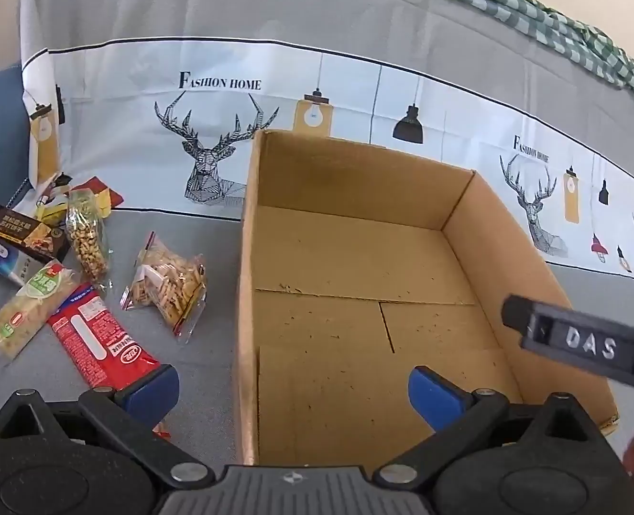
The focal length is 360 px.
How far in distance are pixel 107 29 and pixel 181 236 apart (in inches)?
14.25

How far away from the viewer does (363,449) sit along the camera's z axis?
0.242 meters

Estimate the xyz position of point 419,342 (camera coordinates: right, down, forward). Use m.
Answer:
(0.102, 0.082, 0.335)

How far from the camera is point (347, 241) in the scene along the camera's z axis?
0.423 meters

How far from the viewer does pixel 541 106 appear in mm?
604

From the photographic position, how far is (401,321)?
351 mm

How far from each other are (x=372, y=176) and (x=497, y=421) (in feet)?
1.187

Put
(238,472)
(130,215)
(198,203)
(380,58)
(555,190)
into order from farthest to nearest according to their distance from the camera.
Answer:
(555,190) → (380,58) → (198,203) → (130,215) → (238,472)

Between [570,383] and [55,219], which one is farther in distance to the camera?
[55,219]

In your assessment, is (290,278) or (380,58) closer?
(290,278)

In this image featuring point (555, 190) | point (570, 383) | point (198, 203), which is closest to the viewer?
point (570, 383)

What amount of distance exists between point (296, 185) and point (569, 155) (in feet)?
2.243

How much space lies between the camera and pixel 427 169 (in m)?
0.412

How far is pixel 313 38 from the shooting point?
19.04 inches

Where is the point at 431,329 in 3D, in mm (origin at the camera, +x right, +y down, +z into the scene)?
(120, 73, 352)

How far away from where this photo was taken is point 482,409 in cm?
8.2

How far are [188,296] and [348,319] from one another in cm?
15.3

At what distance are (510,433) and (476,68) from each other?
667mm

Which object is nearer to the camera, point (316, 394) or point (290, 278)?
point (316, 394)

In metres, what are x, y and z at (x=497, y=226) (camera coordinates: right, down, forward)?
(0.215, -0.039, 0.382)

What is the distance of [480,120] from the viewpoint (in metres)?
0.588

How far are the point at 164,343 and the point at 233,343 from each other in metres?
0.065

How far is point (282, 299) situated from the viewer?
1.116 ft
